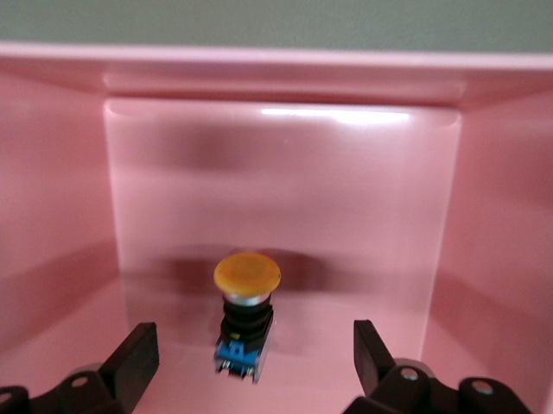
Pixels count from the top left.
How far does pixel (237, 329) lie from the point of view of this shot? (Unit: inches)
8.0
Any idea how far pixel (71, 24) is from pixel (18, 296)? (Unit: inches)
6.3
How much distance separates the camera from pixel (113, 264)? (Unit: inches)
9.3
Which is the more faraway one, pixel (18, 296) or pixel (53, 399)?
pixel (18, 296)
